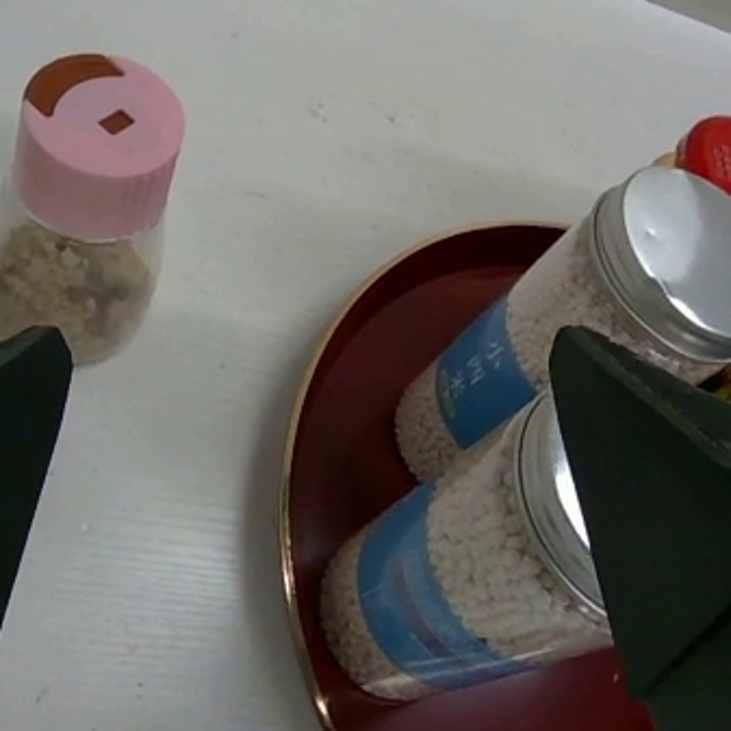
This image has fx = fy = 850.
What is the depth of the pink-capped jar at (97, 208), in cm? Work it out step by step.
Physical size ≈ 4.8 cm
Edge pixels: (4, 184), (161, 226)
Size in pixels = √((161 - 4)² + (226 - 184)²) = 163 px
Depth = focal length · physical size / size in pixels = 850 · 4.8 / 163 = 25.0 cm
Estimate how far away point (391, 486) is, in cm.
32.7
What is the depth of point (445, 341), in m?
0.38
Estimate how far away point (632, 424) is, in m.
0.11
